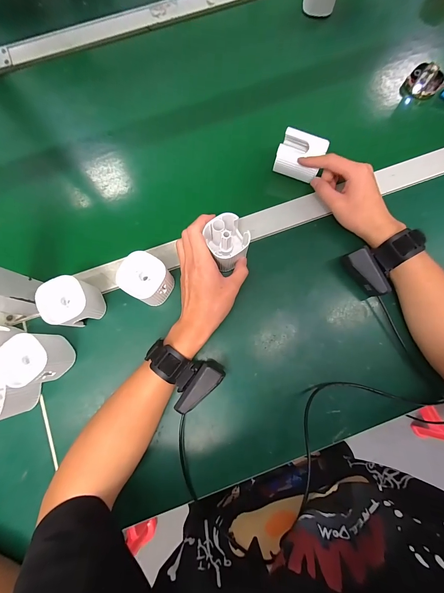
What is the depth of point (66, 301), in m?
0.316
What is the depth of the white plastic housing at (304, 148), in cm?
38.0
